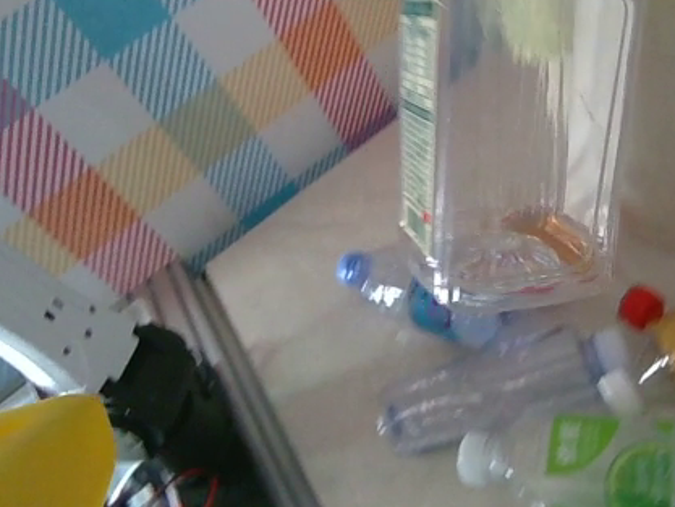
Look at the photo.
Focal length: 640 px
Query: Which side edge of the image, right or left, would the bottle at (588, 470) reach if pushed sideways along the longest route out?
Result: Left
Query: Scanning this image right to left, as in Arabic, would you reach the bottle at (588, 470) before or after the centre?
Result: Before
